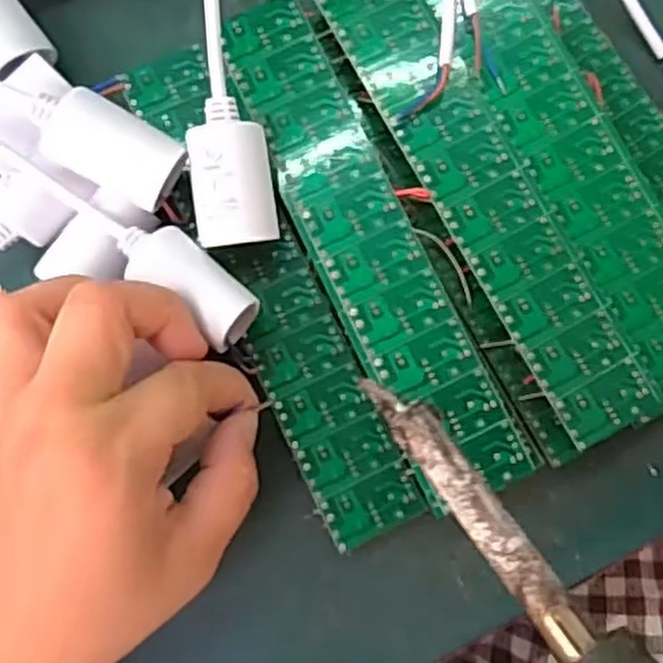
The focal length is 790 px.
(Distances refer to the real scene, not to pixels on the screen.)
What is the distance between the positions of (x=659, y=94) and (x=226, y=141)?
0.620 ft

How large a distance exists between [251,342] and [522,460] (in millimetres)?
110

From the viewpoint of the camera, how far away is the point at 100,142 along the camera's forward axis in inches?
11.19

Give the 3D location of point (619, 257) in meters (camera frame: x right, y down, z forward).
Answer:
(0.110, -0.029, 0.289)

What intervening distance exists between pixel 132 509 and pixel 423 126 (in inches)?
6.69

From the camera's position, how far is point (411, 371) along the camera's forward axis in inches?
11.20

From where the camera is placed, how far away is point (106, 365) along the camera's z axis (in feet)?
0.815

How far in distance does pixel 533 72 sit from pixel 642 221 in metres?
0.072

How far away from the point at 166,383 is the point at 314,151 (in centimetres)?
10.3

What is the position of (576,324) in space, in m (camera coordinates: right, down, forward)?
(0.092, -0.003, 0.285)

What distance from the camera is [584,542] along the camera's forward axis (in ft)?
0.988

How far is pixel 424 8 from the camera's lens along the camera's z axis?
30.2 cm

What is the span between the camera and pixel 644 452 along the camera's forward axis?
0.308m

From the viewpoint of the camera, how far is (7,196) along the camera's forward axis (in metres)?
0.306

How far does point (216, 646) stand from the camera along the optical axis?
30.9cm

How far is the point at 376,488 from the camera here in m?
0.297

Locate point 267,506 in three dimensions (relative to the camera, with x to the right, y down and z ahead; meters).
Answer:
(-0.023, 0.067, 0.310)
